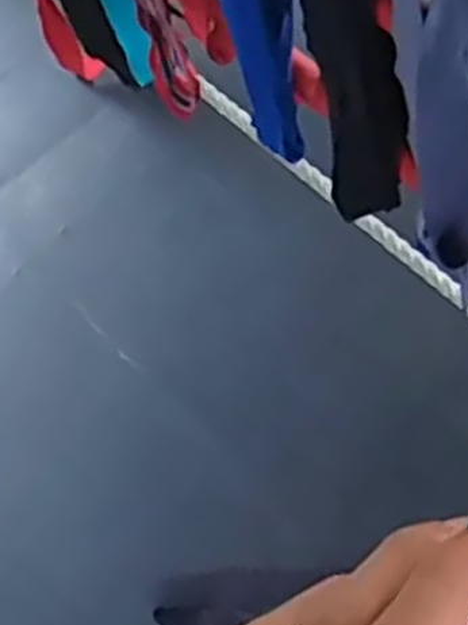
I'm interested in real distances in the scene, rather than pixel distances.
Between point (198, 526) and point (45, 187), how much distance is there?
705 mm

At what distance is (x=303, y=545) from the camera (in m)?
1.423

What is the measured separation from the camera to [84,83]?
1.973 metres

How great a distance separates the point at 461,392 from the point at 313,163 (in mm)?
440

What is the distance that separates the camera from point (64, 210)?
5.841 ft

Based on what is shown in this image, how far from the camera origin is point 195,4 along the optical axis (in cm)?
109.4

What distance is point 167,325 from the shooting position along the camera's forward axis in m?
1.582

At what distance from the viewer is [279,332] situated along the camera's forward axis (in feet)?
4.738

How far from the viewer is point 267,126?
115.3 cm

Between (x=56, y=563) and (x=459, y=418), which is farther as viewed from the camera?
(x=56, y=563)

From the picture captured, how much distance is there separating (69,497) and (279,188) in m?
0.582

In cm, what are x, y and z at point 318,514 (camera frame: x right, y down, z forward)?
(12.1, 28.7, 141.7)

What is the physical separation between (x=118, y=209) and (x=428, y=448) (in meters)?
0.687

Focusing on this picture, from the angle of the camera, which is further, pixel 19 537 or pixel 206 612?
pixel 19 537

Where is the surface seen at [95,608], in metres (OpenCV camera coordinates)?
(-0.200, 0.433, 1.499)

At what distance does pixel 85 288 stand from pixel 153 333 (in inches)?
7.10

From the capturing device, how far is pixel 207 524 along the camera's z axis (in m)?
1.470

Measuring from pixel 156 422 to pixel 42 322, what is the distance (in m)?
0.314

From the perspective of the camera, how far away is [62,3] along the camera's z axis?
1698 mm

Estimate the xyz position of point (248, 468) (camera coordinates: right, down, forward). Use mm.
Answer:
(22, 227, 1460)

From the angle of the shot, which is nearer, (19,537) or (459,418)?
(459,418)
